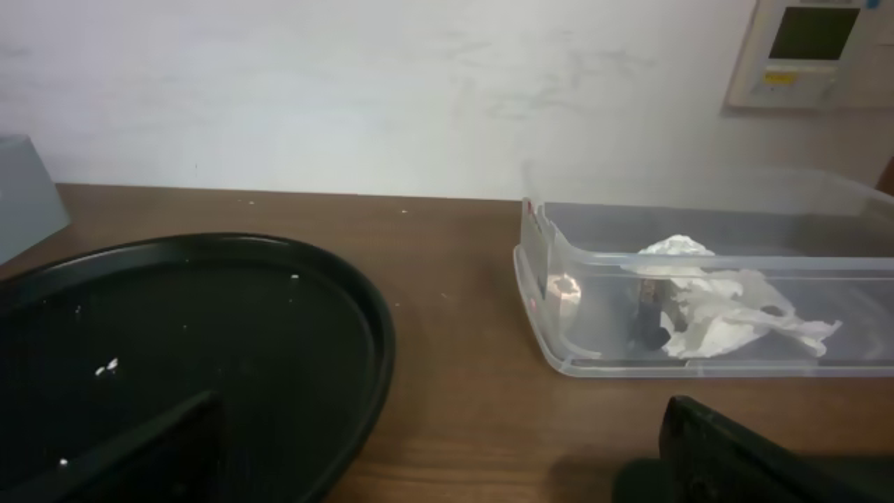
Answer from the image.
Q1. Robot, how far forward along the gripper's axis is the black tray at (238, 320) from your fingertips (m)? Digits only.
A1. 0.242

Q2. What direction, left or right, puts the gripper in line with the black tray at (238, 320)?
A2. left

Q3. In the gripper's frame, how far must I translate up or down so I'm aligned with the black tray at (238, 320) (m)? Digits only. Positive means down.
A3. 0.137

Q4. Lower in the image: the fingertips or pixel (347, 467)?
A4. pixel (347, 467)

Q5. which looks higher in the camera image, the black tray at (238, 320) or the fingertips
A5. the black tray at (238, 320)

